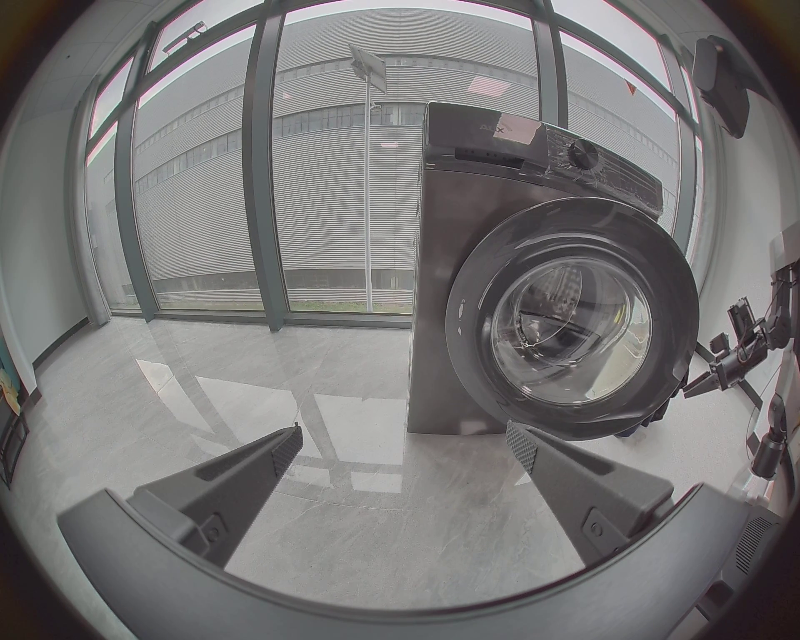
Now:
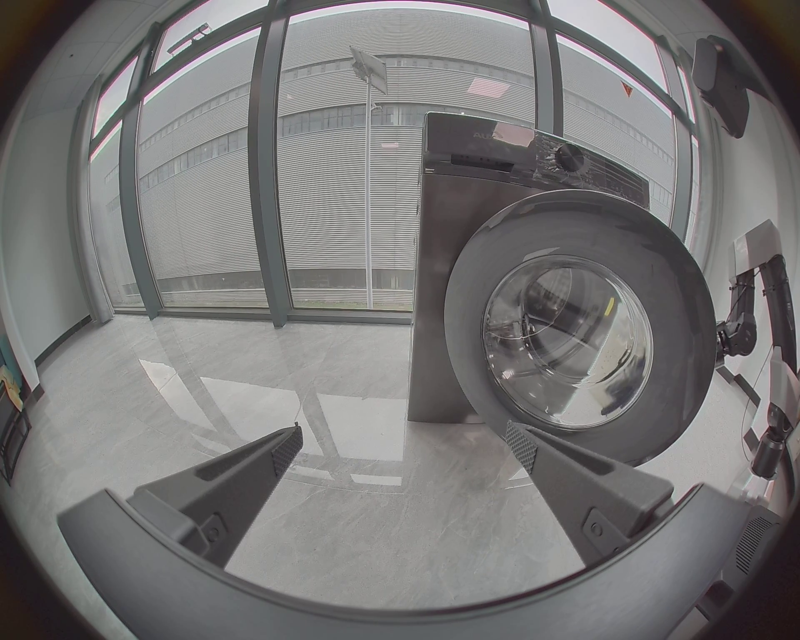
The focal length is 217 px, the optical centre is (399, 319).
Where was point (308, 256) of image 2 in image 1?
[308, 257]
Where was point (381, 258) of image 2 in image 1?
[381, 258]
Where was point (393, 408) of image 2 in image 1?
[391, 418]
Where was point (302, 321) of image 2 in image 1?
[299, 324]
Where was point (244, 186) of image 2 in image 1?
[241, 186]
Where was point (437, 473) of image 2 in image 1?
[437, 487]
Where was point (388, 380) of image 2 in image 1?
[387, 388]
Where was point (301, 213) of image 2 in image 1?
[300, 213]
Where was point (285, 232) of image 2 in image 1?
[283, 232]
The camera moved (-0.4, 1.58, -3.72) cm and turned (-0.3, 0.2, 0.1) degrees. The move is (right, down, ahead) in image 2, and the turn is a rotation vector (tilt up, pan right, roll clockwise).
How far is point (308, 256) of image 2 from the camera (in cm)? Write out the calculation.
Same point in image 1: (308, 257)
Lens distortion: small
Corrected for the turn = (308, 257) rotated by (0.3, -0.2, -0.1) degrees = (307, 256)
Disparity in x = 307 − 308 = -1 px, too small to triangulate
Estimated depth ≈ 119.3 cm
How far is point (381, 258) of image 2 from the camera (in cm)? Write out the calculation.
Same point in image 1: (381, 258)
Lens distortion: small
Corrected for the turn = (381, 258) rotated by (0.3, -0.2, -0.1) degrees = (380, 257)
Disparity in x = 380 − 381 = -1 px, too small to triangulate
Estimated depth ≈ 118.5 cm
